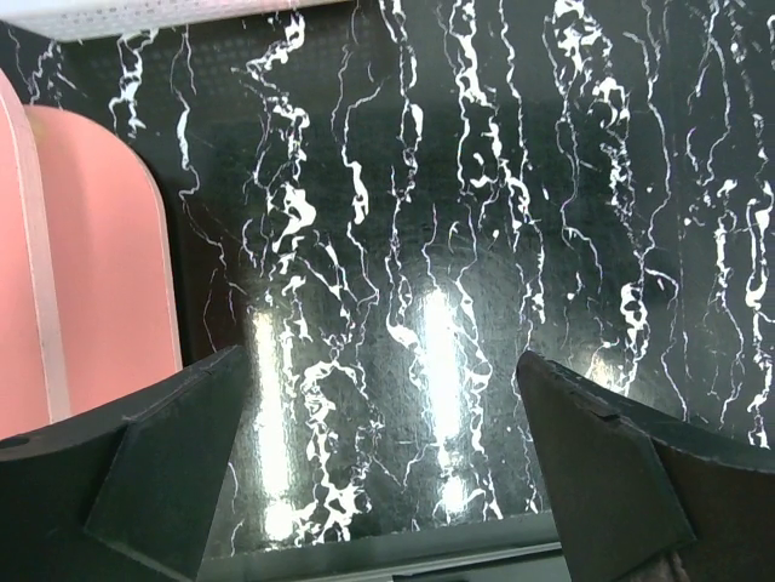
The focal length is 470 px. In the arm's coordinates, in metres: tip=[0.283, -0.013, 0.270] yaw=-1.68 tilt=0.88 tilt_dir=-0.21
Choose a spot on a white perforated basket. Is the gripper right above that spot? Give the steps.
White perforated basket: at (57, 18)
Spot straight below the gripper: (348, 319)
Error right in the picture ~ -0.192 m
Error up in the picture ~ 0.195 m
Picture right, in the arm's axes = (cos(yaw), sin(yaw)) = (cos(-1.68), sin(-1.68)) = (-0.109, -0.994)
Picture up, in the arm's axes = (-sin(yaw), cos(yaw)) = (0.994, -0.109)
Move = error right * picture right + error up * picture up = -0.192 * (-0.109, -0.994) + 0.195 * (0.994, -0.109) = (0.215, 0.170) m
New position = tip + move = (0.283, -0.013) + (0.215, 0.170) = (0.498, 0.157) m
Length of the move = sqrt(0.215**2 + 0.170**2) = 0.274 m
Lined up (within 0.02 m)? 0.274 >= 0.02, so no
